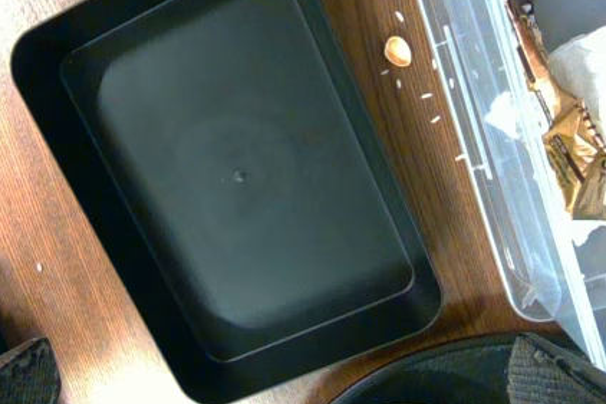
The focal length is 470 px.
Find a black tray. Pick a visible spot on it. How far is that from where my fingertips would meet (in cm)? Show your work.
Where the fingertips would meet: pixel (282, 361), depth ≈ 9.5 cm
Black tray: pixel (185, 81), depth ≈ 31.3 cm
Forward = object depth - fingertip depth = 31.3 - 9.5 = 21.8 cm
Right of the fingertips ≈ -6.7 cm
Down from the fingertips ≈ -11.1 cm
Distance = sqrt(forward^2 + right^2 + down^2) = sqrt(21.8^2 + (-6.7)^2 + (-11.1)^2) = 25.4 cm
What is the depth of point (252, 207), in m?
0.328
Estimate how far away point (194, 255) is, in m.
0.338
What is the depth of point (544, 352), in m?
0.083
